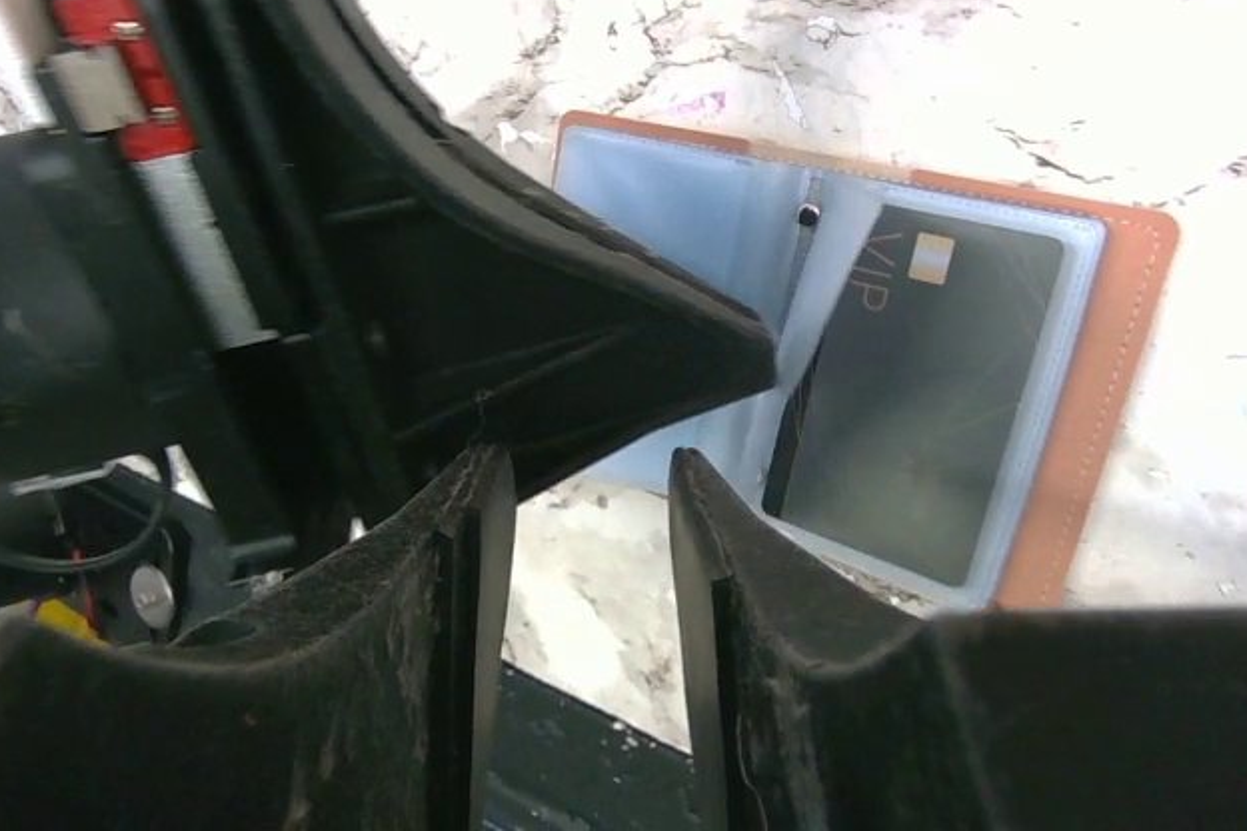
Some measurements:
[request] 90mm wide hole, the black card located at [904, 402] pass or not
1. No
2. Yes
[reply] 2
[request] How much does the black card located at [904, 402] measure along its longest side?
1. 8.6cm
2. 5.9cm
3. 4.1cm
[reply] 1
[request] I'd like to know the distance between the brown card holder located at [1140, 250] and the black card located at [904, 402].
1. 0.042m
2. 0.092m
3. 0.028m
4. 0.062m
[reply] 4
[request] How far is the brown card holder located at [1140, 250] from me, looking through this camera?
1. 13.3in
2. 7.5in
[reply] 2
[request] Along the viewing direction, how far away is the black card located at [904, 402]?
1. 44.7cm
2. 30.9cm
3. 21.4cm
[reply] 3
